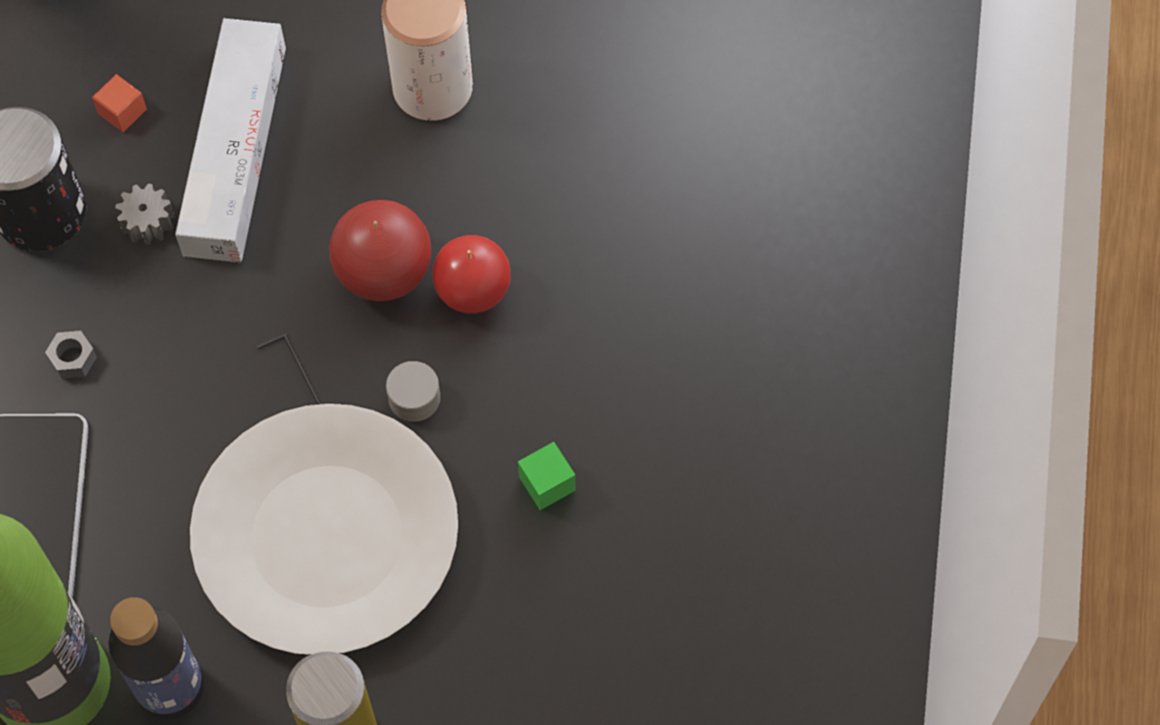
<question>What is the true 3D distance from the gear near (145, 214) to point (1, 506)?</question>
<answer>0.26 m</answer>
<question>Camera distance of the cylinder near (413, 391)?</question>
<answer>1.83 m</answer>
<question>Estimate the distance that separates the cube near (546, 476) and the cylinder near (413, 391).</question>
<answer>0.13 m</answer>
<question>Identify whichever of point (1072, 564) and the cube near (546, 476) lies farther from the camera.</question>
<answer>The cube near (546, 476)</answer>
